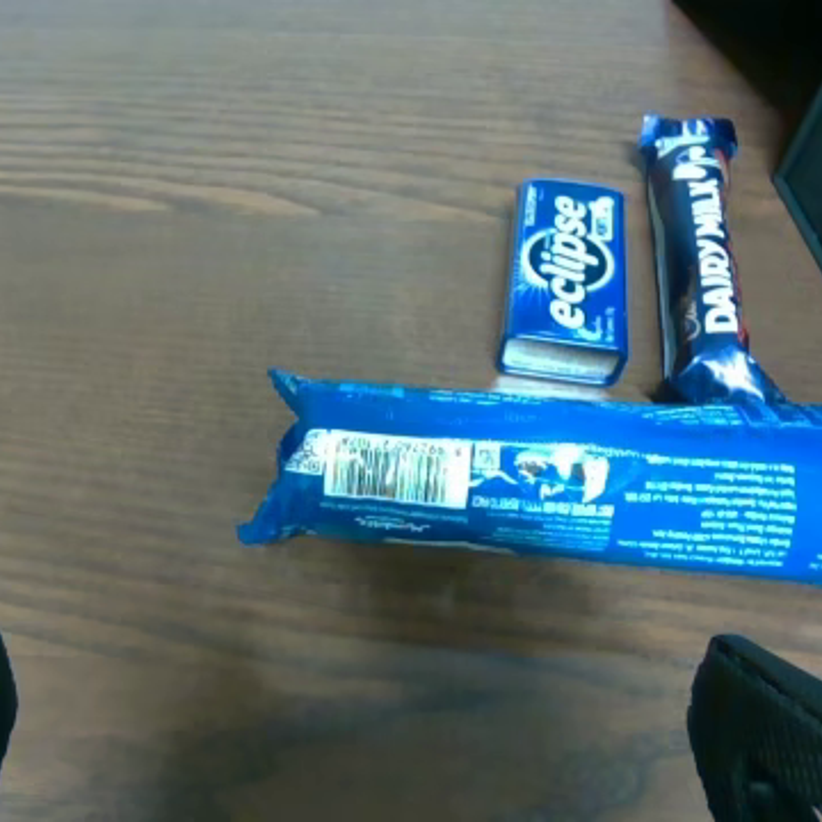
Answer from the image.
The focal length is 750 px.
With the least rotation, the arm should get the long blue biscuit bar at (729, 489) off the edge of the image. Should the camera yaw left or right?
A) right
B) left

B

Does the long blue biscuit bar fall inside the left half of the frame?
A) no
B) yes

A

